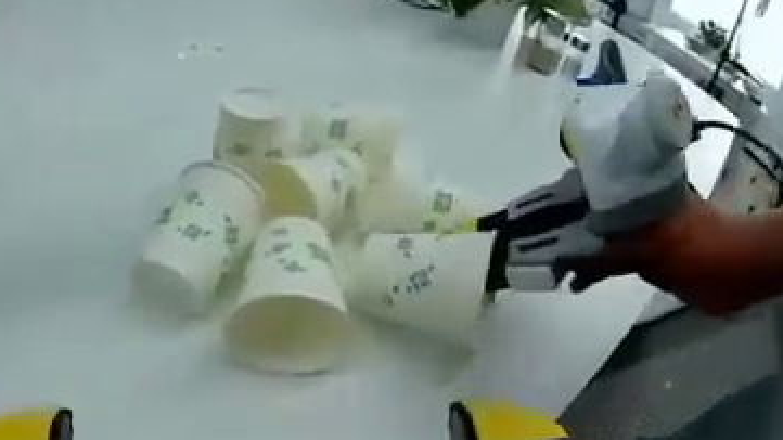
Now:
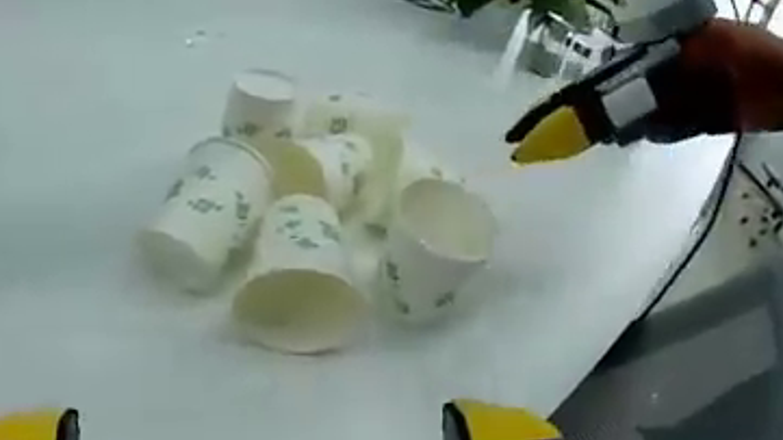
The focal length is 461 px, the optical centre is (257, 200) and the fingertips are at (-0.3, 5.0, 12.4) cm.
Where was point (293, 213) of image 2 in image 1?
[283, 236]
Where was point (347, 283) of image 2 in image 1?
[336, 305]
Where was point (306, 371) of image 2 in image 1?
[300, 392]
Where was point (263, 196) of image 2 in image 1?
[253, 218]
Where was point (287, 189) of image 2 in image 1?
[276, 211]
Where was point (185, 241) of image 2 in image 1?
[175, 268]
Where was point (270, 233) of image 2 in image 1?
[259, 256]
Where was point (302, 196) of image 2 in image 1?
[291, 217]
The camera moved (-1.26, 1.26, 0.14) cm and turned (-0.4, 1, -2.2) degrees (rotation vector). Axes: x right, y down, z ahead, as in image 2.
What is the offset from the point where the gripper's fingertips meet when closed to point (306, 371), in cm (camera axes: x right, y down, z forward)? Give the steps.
Same point in image 1: (300, 392)
Lens distortion: too large to triangulate
Depth: about 26.4 cm
Right of the camera: about 3.0 cm
Down from the camera: about 10.4 cm
Offset = (right, down, depth) - fingertips = (3.0, 10.4, 26.4) - (-0.3, 5.0, 12.4) = (3.3, 5.4, 14.0) cm
Between the fingers? no
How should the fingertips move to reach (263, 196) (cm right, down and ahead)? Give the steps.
Same point in image 1: (253, 218)
Lens distortion: small
Corrected for the turn = (253, 218) rotated by (0.4, -1, 2.2) degrees = (244, 214)
Shift in x = 244 - 263 = -19 px
Pixels from centre = 244 - 257 = -13 px
Depth = (focal length * move right - pixels from centre * move ahead) / shift = (461 * (-1.26) - (-13) * 0.14) / (-19) = (-580.86 - (-1.82)) / (-19) = -579.04 / (-19) = 30.5 cm
Right of the camera = (x - centre x) * depth / focal length = (263 - 257) * 30.5 / 461 = 0.4 cm
Down from the camera = (y - centre y) * depth / focal length = (196 - 200) * 30.5 / 461 = -0.3 cm
Offset = (right, down, depth) - fingertips = (0.4, -0.3, 30.5) - (-0.3, 5.0, 12.4) = (0.7, -5.3, 18.1) cm
Between the fingers? no
